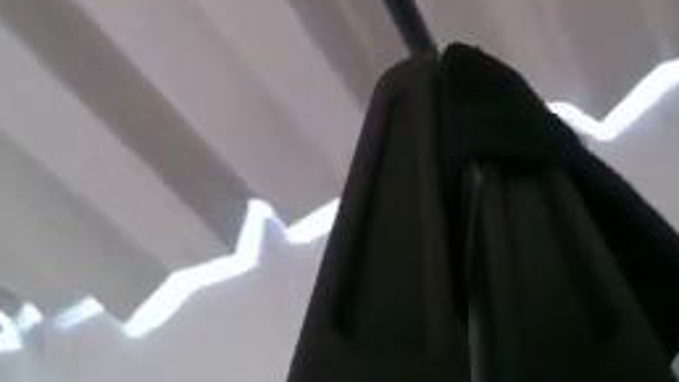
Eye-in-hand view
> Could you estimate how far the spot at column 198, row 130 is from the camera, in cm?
139.3 centimetres.
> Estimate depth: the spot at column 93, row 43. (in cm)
122.8 centimetres.
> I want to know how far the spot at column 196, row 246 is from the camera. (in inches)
63.8 inches.
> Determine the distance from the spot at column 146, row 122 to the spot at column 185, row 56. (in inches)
6.2 inches.
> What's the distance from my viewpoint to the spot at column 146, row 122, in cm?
136.4 centimetres.
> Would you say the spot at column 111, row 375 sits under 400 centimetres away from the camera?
Yes.
